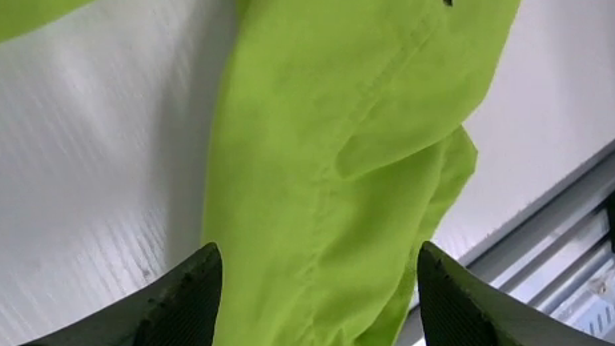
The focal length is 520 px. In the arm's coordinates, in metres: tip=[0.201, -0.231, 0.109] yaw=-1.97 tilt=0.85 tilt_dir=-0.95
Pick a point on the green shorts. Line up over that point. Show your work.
Green shorts: at (345, 172)
Spot straight below the gripper: (221, 202)
Gap right in the picture ≈ 0.062 m
Gap up in the picture ≈ 0.007 m
Picture right, in the arm's axes = (cos(yaw), sin(yaw)) = (cos(-1.97), sin(-1.97)) = (-0.389, -0.921)
Picture up, in the arm's axes = (-sin(yaw), cos(yaw)) = (0.921, -0.389)
Move = gap right × picture right + gap up × picture up = 0.062 × (-0.389, -0.921) + 0.007 × (0.921, -0.389) = (-0.018, -0.060) m
New position = tip + move = (0.201, -0.231) + (-0.018, -0.060) = (0.183, -0.291) m
Distance to move = √((-0.018)² + (-0.060)²) = 0.063 m
Lined up to begin with (within 0.02 m)? 0.063 ≥ 0.02, so no
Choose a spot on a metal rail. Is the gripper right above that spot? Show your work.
Metal rail: at (558, 226)
Spot straight below the gripper: (221, 202)
Gap right in the picture ≈ 0.269 m
Gap up in the picture ≈ -0.056 m
Picture right, in the arm's axes = (cos(yaw), sin(yaw)) = (cos(-1.97), sin(-1.97)) = (-0.389, -0.921)
Picture up, in the arm's axes = (-sin(yaw), cos(yaw)) = (0.921, -0.389)
Move = gap right × picture right + gap up × picture up = 0.269 × (-0.389, -0.921) + (-0.056) × (0.921, -0.389) = (-0.156, -0.226) m
New position = tip + move = (0.201, -0.231) + (-0.156, -0.226) = (0.045, -0.457) m
Distance to move = √((-0.156)² + (-0.226)²) = 0.275 m
Lined up (within 0.02 m)? 0.275 ≥ 0.02, so no
